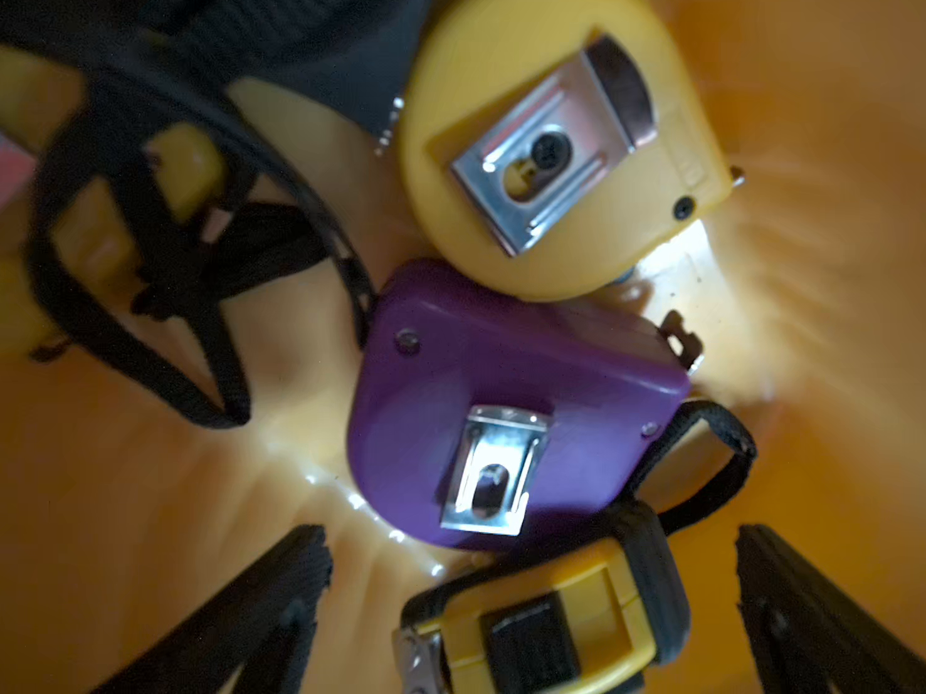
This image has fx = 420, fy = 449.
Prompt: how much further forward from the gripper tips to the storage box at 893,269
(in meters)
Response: 0.010 meters

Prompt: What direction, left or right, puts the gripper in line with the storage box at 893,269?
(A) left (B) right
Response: B

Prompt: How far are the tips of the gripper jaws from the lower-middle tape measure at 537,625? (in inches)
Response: 0.7 inches

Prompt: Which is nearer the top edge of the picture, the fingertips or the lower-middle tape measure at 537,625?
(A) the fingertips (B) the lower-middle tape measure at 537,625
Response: A

